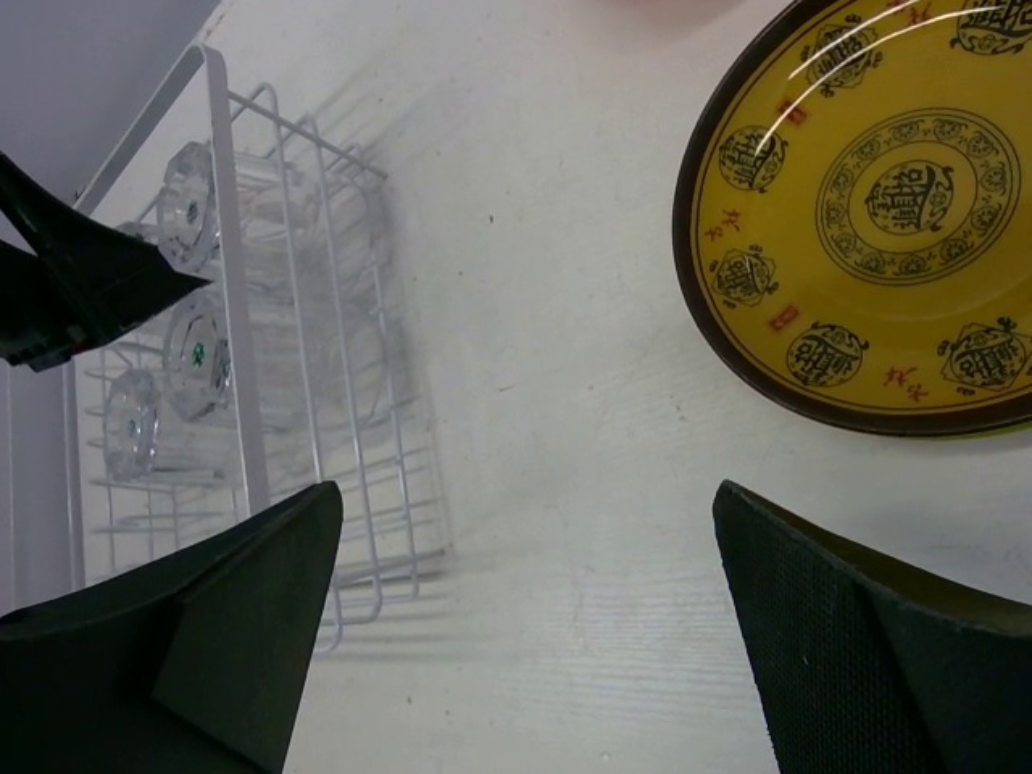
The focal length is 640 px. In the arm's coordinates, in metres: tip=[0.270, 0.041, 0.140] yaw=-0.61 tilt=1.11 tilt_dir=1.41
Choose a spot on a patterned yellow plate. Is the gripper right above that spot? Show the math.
Patterned yellow plate: pixel (879, 226)
Going straight down, the gripper lands at: (742, 458)
Error right in the image ≈ 0.056 m
Error up in the image ≈ 0.073 m
Image right, in the arm's axes = (cos(yaw), sin(yaw)) = (cos(-0.61), sin(-0.61)) = (0.820, -0.573)
Image up, in the arm's axes = (-sin(yaw), cos(yaw)) = (0.573, 0.820)
Move = error right × image right + error up × image up = 0.056 × (0.820, -0.573) + 0.073 × (0.573, 0.820) = (0.088, 0.028) m
Goal = tip + move = (0.270, 0.041) + (0.088, 0.028) = (0.358, 0.069) m
Distance to move = √(0.088² + 0.028²) = 0.092 m
Lined up (within 0.02 m)? 0.092 ≥ 0.02, so no
